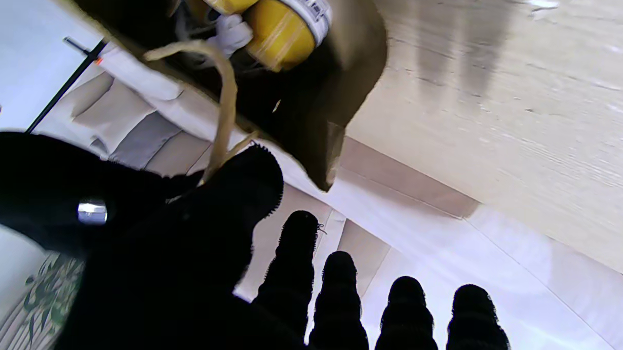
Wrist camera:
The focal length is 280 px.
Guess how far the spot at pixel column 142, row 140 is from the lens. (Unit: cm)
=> 83.4
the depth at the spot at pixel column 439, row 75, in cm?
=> 21.5
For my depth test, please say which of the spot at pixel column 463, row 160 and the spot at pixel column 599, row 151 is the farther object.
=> spot at pixel column 463, row 160
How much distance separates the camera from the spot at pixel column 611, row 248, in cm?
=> 29.2
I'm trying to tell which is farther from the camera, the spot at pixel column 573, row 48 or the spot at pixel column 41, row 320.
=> spot at pixel column 41, row 320
